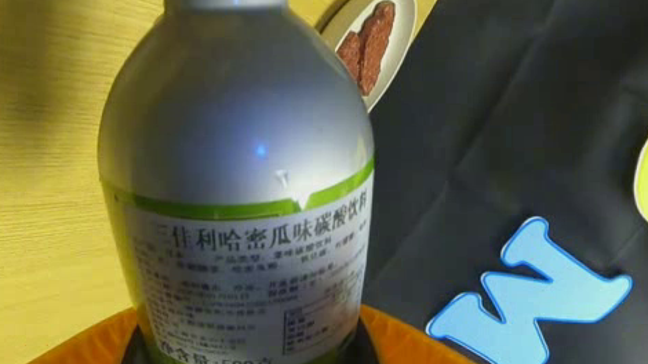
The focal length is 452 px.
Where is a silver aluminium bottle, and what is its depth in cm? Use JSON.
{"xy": [238, 170], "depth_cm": 7.8}
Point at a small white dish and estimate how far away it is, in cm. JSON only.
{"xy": [400, 24], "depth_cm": 52.8}
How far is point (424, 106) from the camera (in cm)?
68.8
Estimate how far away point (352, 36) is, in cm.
46.8
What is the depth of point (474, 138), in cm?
65.2
